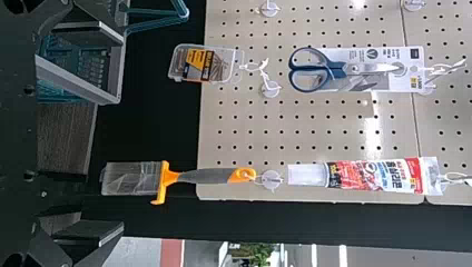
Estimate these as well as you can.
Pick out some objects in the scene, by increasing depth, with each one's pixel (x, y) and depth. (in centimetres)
- red and white tube: [421, 176], 33.1 cm
- orange and gray scraper: [140, 178], 36.7 cm
- blue-handled scissors: [321, 69], 38.2 cm
- white hook: [271, 179], 42.7 cm
- beige pegboard: [239, 127], 46.3 cm
- beige pegboard: [442, 27], 46.6 cm

